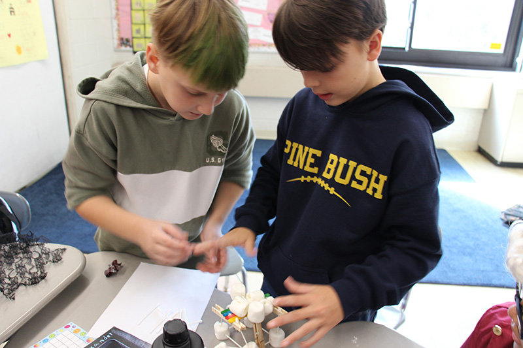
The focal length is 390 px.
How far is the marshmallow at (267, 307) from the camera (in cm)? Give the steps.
Endpoints: (264, 298), (269, 314)
True span ≈ 2.9 cm
Span in the image = √((269 - 264)² + (314 - 298)²) = 17 px
Distance = focal length × true span / span in the image = 390 × 2.9 / 17 = 66.5 cm
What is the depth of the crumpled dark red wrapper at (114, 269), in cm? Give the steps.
Endpoints: (118, 262), (106, 277)
True span ≈ 4.2 cm
Span in the image = √((118 - 106)² + (277 - 262)²) = 19 px
Distance = focal length × true span / span in the image = 390 × 4.2 / 19 = 86.2 cm
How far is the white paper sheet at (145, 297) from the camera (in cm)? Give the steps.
Endpoints: (88, 334), (219, 275)
True span ≈ 28.6 cm
Span in the image = √((219 - 88)² + (334 - 275)²) = 144 px
Distance = focal length × true span / span in the image = 390 × 28.6 / 144 = 77.5 cm
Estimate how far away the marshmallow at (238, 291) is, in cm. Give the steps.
Endpoints: (234, 282), (233, 299)
True span ≈ 3.0 cm
Span in the image = √((234 - 233)² + (299 - 282)²) = 17 px
Distance = focal length × true span / span in the image = 390 × 3.0 / 17 = 68.8 cm
